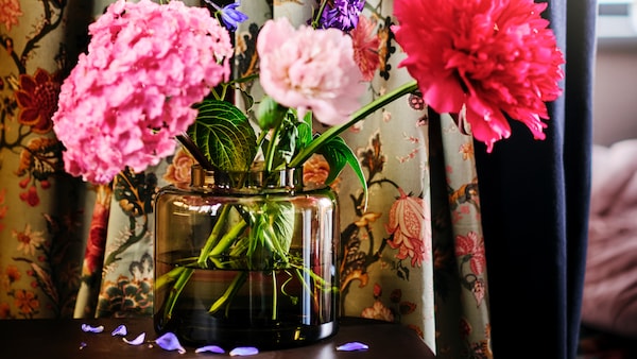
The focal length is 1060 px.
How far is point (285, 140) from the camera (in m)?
0.99
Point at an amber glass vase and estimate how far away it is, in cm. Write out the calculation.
Position in the image: (247, 259)
Edges: (156, 253), (337, 268)
Span in the image = sqrt((337 - 156)**2 + (268 - 253)**2) = 182 px
Actual span ~ 17.0 cm
Distance = focal length * actual span / span in the image = 1060 * 17.0 / 182 = 99.0 cm
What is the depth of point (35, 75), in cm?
123.7
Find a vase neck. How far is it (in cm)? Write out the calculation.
Position in the image: (246, 178)
Edges: (190, 177), (302, 180)
Span in the image = sqrt((302 - 190)**2 + (180 - 177)**2) = 112 px
Actual span ~ 10.5 cm
Distance = focal length * actual span / span in the image = 1060 * 10.5 / 112 = 99.4 cm
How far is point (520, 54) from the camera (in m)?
0.88
